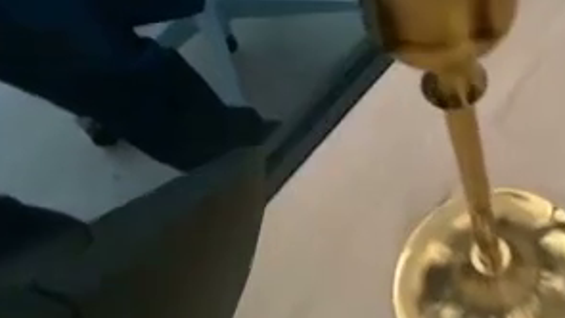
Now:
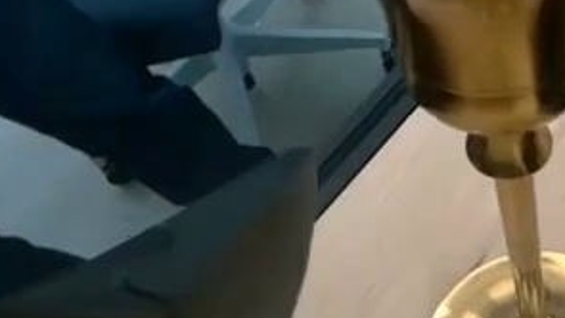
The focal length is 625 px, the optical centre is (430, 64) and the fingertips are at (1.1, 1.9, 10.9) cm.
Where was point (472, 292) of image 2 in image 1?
[437, 223]
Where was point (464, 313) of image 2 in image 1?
[430, 242]
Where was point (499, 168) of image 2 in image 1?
[448, 100]
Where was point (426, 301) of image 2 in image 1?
[398, 233]
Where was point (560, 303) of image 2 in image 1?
[516, 232]
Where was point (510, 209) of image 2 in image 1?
[459, 141]
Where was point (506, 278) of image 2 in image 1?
[465, 208]
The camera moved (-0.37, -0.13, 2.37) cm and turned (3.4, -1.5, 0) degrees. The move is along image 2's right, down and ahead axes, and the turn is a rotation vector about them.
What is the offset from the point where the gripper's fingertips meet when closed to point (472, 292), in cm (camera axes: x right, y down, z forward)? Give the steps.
Same point in image 1: (437, 223)
Lens distortion: small
Without the rotation = (437, 223) rotated by (-3.4, 1.5, 0) degrees = (454, 263)
Disparity in y = 263 - 292 = -29 px
Pixels from centre = 263 - 64 = 199 px
Depth = (focal length * move down - pixels from centre * move ahead) / disparity = (625 * (-0.13) - 199 * 2.37) / (-29) = (-81.25 - 471.63) / (-29) = -552.88 / (-29) = 19.1 cm
Right of the camera = (x - centre x) * depth / focal length = (472 - 430) * 19.1 / 625 = 1.3 cm
Down from the camera = (y - centre y) * depth / focal length = (292 - 64) * 19.1 / 625 = 7.0 cm
Offset = (right, down, depth) - fingertips = (1.3, 7.0, 19.1) - (1.1, 1.9, 10.9) = (0.2, 5.1, 8.2) cm
Between the fingers? no
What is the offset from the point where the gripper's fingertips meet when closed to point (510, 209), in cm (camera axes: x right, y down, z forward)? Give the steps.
Same point in image 1: (459, 141)
Lens distortion: small
Without the rotation = (459, 141) rotated by (-3.4, 1.5, 0) degrees = (476, 179)
Disparity in x = 476 - 510 = -34 px
Pixels from centre = 476 - 430 = 46 px
Depth = (focal length * move right - pixels from centre * move ahead) / disparity = (625 * (-0.37) - 46 * 2.37) / (-34) = (-231.25 - 109.02) / (-34) = -340.27 / (-34) = 10.0 cm
Right of the camera = (x - centre x) * depth / focal length = (510 - 430) * 10.0 / 625 = 1.3 cm
Down from the camera = (y - centre y) * depth / focal length = (209 - 64) * 10.0 / 625 = 2.3 cm
Offset = (right, down, depth) - fingertips = (1.3, 2.3, 10.0) - (1.1, 1.9, 10.9) = (0.2, 0.4, -0.9) cm
Between the fingers? yes
